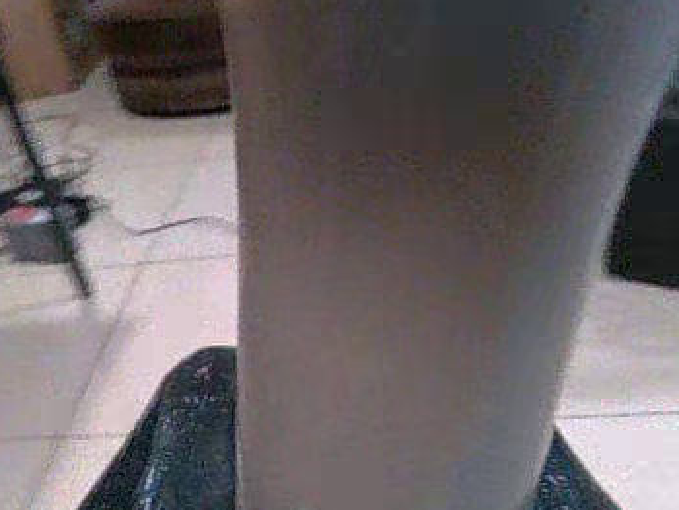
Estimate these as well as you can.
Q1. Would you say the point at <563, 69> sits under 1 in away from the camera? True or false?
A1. False.

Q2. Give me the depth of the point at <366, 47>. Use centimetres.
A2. Roughly 5.1 cm.

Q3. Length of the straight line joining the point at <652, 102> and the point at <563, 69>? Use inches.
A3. Roughly 0.5 in.

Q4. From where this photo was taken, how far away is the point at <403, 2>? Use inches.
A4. Roughly 1.9 in.

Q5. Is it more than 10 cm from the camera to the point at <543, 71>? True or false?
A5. False.

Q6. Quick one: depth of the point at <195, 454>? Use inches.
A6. Roughly 2.4 in.

